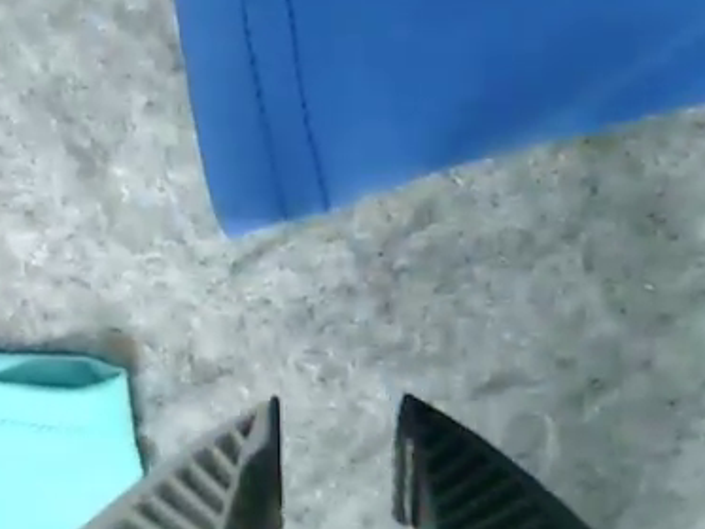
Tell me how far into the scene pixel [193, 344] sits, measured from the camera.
about 18.3 centimeters
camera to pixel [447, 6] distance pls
about 15.5 centimeters
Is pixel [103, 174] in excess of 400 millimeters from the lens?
no
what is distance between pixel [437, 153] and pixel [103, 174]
about 6.5 centimeters
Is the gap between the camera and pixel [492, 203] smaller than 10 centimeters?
no
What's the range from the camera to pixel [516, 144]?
about 16.8 centimeters
